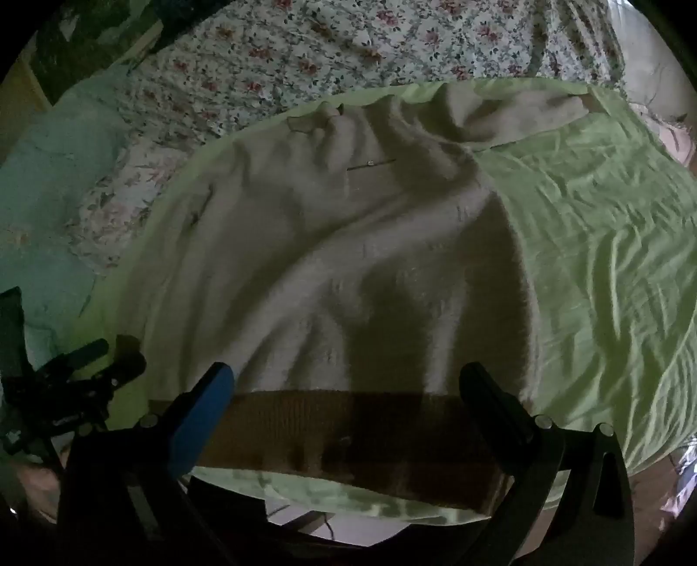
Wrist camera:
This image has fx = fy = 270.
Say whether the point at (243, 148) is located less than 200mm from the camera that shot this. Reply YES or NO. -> NO
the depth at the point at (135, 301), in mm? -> 339mm
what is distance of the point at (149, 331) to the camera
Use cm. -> 28.2cm
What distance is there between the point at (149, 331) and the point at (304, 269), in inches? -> 9.5in
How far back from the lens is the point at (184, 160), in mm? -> 544mm
